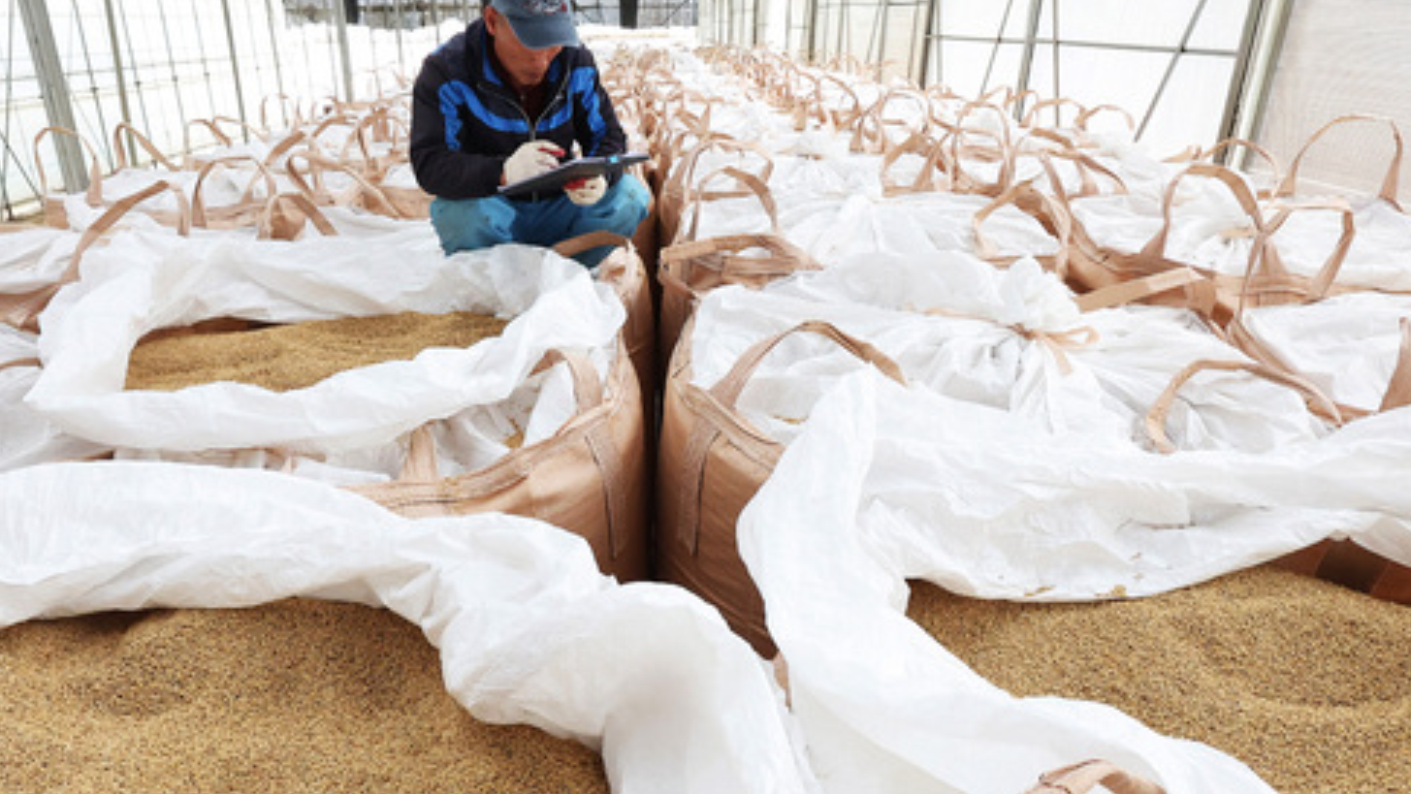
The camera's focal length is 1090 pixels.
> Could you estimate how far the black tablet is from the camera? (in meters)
Roughly 2.06 meters.
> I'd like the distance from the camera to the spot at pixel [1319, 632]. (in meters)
About 1.23 meters from the camera.
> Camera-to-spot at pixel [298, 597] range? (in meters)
It's about 1.30 meters away.
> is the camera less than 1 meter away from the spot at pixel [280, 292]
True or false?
false
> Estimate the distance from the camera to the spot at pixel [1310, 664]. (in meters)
Somewhere near 1.20 meters.
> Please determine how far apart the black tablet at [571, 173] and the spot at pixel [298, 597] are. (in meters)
Roughly 1.11 meters in a straight line.
